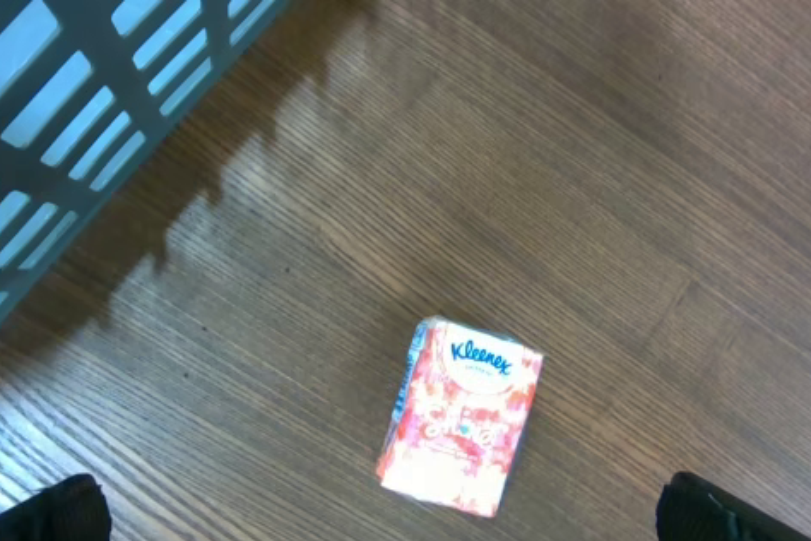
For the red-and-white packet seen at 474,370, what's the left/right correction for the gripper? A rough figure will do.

Right 4 cm

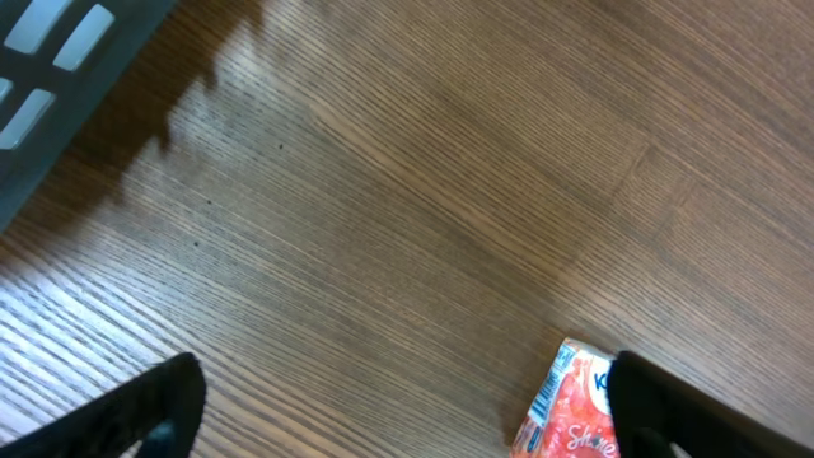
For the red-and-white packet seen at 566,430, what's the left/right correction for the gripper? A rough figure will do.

Right 8 cm

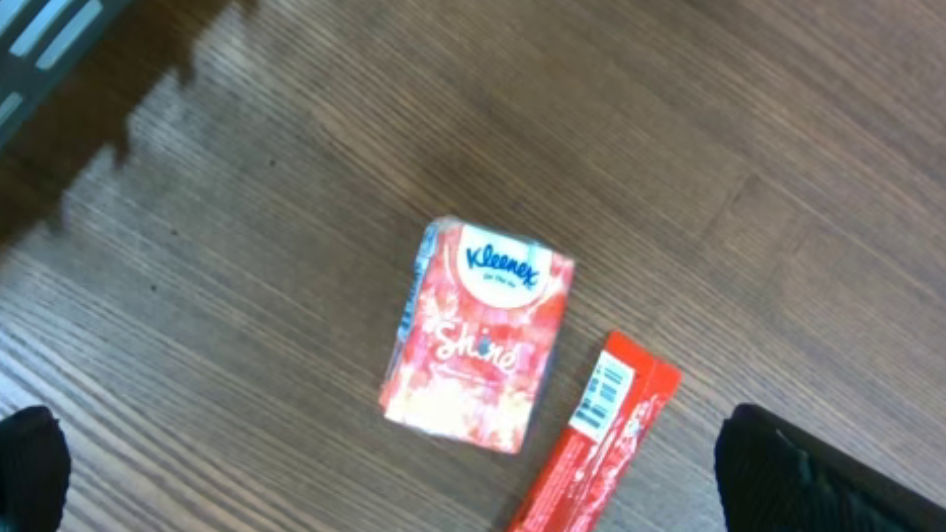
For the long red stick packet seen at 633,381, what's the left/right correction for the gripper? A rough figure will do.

Right 10 cm

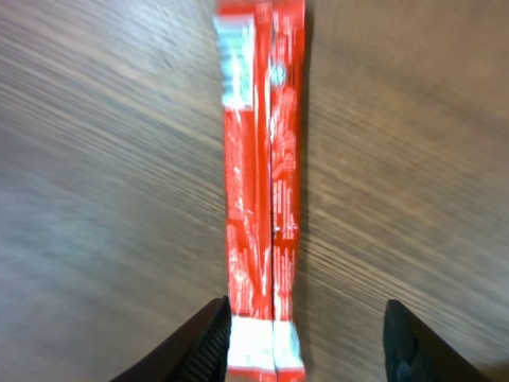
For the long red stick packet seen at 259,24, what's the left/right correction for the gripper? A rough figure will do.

Left 2 cm

